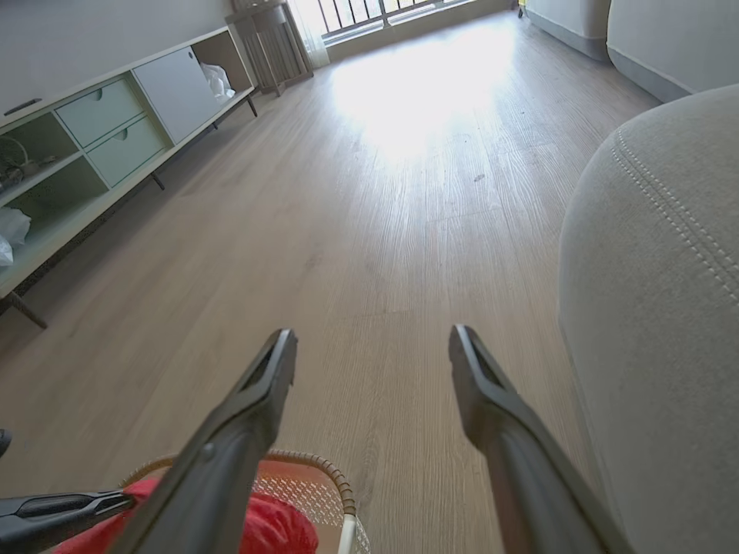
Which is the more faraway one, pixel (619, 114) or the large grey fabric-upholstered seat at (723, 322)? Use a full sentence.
Comparing pixel (619, 114) with the large grey fabric-upholstered seat at (723, 322), the object at greater depth is pixel (619, 114).
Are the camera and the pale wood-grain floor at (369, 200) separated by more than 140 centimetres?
Nope.
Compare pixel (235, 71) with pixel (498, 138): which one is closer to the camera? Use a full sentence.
Between pixel (235, 71) and pixel (498, 138), the one closer to the camera is pixel (498, 138).
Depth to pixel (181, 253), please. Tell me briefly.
The camera sees pixel (181, 253) at a depth of 121 centimetres.
